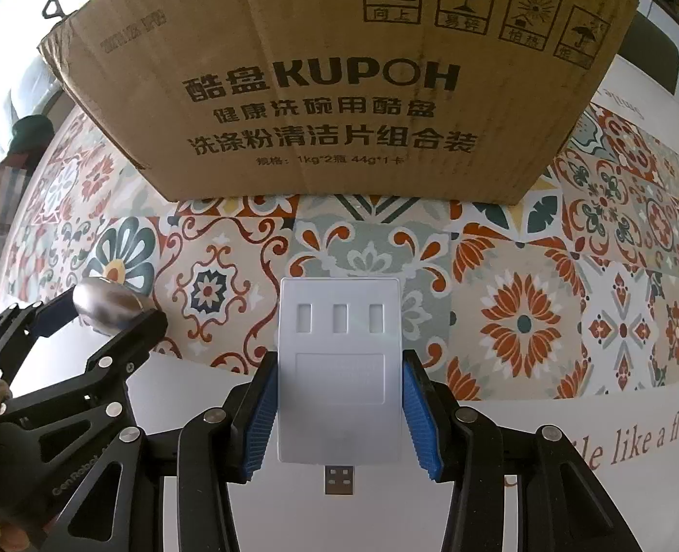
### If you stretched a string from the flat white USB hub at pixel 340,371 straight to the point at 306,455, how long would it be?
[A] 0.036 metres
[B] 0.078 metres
[A]

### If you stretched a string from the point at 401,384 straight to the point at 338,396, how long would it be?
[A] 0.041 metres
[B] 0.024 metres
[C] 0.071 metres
[B]

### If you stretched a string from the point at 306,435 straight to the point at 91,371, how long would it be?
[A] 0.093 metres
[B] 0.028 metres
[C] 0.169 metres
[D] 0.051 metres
[A]

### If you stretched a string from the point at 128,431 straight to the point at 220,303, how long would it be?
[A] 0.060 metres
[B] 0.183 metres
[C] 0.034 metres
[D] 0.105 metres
[D]

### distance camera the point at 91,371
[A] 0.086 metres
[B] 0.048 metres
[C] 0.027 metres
[A]

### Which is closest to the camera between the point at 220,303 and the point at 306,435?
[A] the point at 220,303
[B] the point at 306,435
[B]

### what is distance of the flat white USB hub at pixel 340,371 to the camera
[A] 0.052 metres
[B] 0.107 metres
[B]

